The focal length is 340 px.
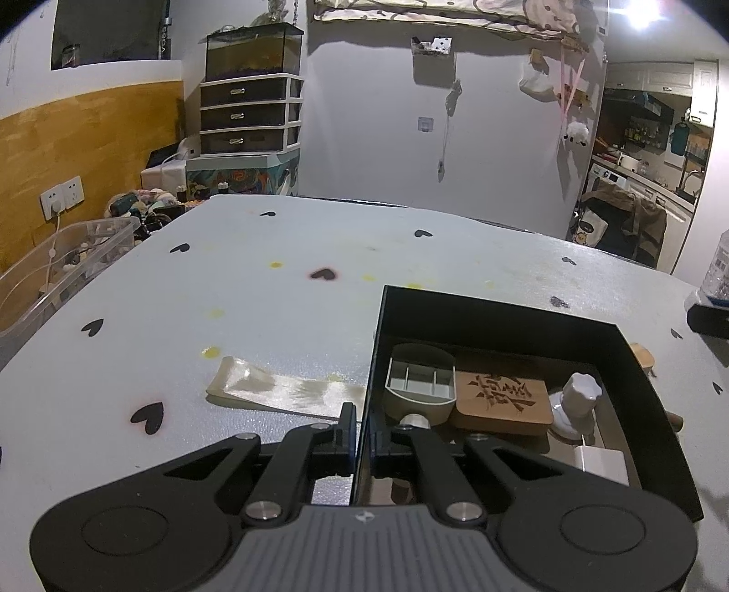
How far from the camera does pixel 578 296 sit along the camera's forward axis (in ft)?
1.305

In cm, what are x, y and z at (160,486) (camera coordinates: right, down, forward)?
(-4.5, 3.4, 6.0)

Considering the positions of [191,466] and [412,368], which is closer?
[191,466]

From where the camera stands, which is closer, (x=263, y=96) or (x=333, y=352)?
(x=333, y=352)

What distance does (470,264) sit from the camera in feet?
1.414

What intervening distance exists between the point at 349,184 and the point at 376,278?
1.006 meters

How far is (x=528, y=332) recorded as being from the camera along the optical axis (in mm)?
241

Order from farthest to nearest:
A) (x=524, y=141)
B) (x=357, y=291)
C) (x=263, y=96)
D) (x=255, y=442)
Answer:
(x=524, y=141)
(x=263, y=96)
(x=357, y=291)
(x=255, y=442)

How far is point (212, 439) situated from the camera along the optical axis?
20.1 cm

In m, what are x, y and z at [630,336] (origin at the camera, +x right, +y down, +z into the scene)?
(0.339, 0.005, 0.335)

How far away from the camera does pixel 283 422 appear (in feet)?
0.720

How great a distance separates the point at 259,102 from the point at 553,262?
3.242 ft

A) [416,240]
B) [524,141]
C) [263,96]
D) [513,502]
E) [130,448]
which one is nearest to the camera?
[513,502]

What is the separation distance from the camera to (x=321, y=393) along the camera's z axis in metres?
0.242

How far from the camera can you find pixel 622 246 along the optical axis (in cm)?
104.6

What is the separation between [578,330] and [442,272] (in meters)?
0.200

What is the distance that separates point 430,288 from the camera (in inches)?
14.68

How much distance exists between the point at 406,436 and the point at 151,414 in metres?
0.204

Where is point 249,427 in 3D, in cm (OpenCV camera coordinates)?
(-7.6, 6.4, 21.3)

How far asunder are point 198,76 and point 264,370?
144.3cm

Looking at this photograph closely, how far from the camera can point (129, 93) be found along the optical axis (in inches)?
29.46

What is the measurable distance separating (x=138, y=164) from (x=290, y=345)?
1.191 meters

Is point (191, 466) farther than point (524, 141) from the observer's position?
No
